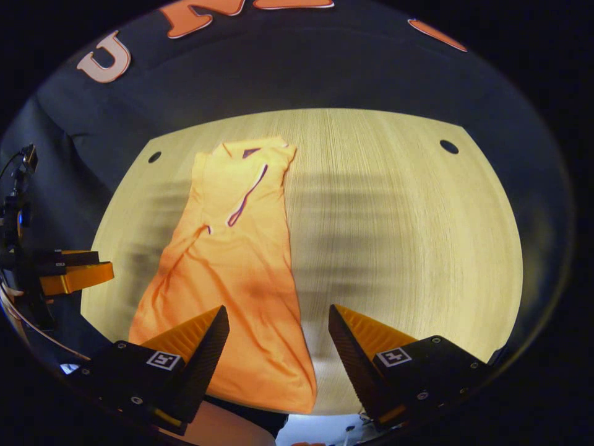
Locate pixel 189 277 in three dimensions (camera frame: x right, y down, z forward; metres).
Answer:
(-0.168, 0.098, 0.267)

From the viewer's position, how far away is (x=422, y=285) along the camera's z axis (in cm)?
23.3

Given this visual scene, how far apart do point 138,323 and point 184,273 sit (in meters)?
0.163

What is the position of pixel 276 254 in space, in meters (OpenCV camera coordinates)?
(-0.030, 0.053, 0.284)

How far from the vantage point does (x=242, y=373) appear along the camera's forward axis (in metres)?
0.198

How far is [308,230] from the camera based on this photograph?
0.995 ft

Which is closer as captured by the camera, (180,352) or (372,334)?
(180,352)

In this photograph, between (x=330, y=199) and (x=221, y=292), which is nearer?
(x=221, y=292)

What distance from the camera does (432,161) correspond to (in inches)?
13.38

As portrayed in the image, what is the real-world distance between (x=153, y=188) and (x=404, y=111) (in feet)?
2.429

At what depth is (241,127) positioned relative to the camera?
0.480 meters

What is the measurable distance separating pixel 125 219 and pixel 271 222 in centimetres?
42.3

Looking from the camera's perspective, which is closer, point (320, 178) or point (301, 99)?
point (320, 178)

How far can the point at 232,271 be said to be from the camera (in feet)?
0.903

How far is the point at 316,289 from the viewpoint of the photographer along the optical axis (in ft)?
0.843

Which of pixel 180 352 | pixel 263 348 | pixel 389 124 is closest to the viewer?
pixel 180 352

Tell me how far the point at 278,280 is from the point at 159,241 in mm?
265

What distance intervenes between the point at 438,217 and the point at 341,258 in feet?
0.640

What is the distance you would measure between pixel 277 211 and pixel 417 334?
1.004ft

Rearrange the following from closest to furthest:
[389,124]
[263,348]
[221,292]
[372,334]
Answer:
1. [372,334]
2. [263,348]
3. [221,292]
4. [389,124]

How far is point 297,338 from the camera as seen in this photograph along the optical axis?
225mm

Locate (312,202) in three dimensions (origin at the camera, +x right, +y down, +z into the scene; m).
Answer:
(0.026, -0.039, 0.327)

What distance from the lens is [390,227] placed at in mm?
285
